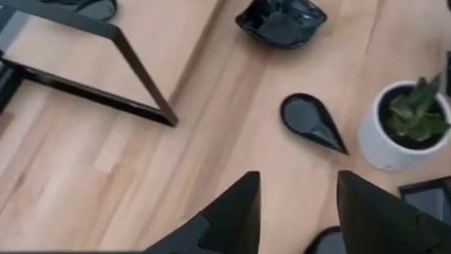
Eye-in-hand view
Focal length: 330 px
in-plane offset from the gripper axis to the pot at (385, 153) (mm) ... 103 right / 78 down
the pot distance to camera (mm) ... 329
